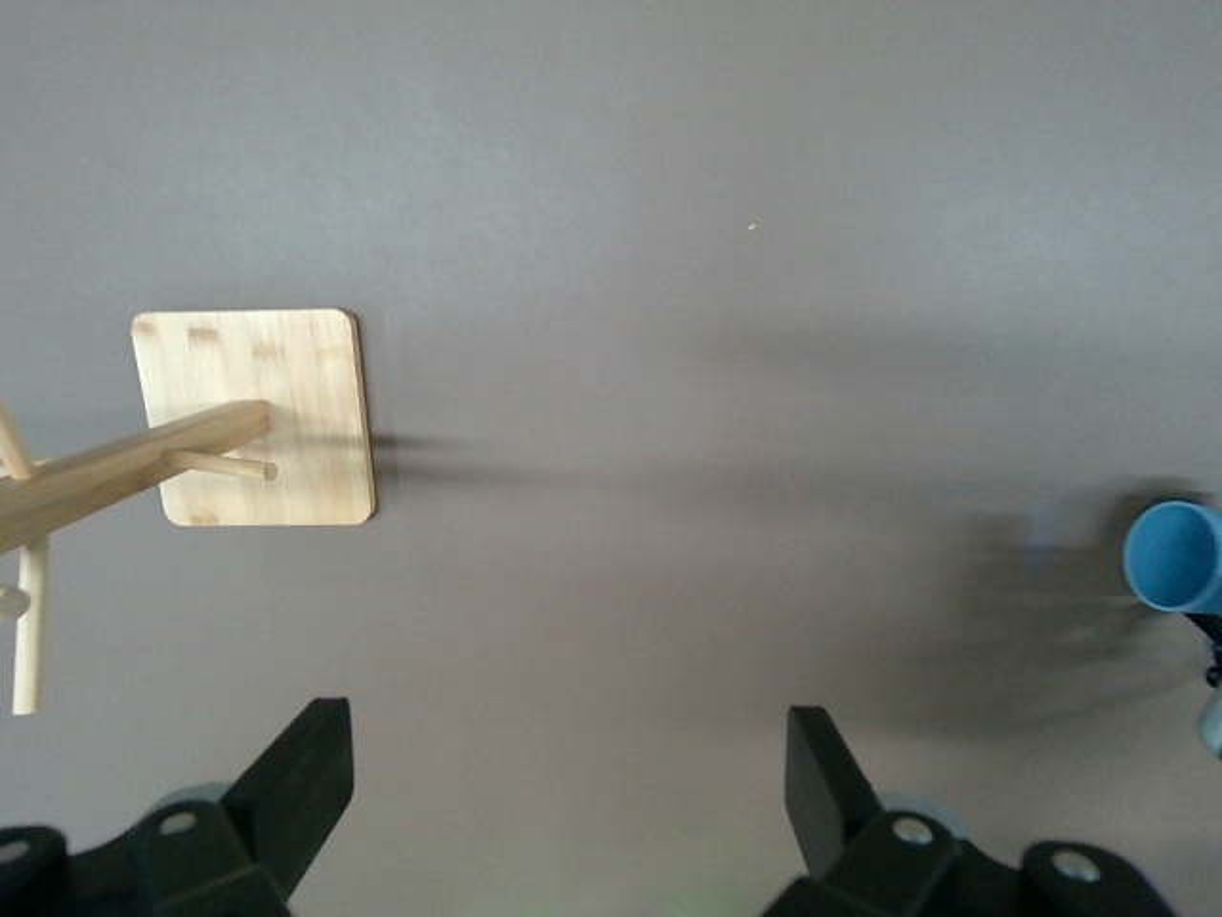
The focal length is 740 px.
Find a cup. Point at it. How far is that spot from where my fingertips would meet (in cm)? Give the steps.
Where the fingertips would meet: at (570, 746), depth ≈ 16.4 cm
Cup: at (1171, 554), depth ≈ 53.1 cm
Forward = object depth - fingertip depth = 53.1 - 16.4 = 36.7 cm
Right of the fingertips ≈ 41.2 cm
Down from the fingertips ≈ 0.2 cm
Distance = sqrt(forward^2 + right^2 + down^2) = sqrt(36.7^2 + 41.2^2 + 0.2^2) = 55.2 cm
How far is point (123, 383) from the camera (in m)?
0.549
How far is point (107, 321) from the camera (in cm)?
53.8
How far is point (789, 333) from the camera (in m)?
0.529
